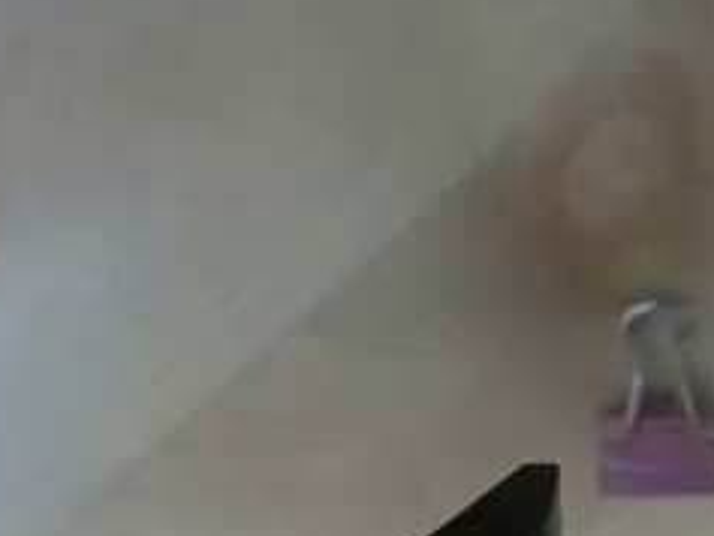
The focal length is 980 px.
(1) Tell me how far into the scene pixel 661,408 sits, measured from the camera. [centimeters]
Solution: 11.0 cm
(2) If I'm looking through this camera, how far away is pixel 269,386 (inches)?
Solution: 4.8 in
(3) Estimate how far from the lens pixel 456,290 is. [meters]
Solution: 0.110 m
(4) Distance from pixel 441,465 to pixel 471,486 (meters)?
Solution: 0.005 m
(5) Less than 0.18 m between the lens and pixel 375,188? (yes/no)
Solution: yes
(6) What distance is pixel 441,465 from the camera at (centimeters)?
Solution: 12.0 cm
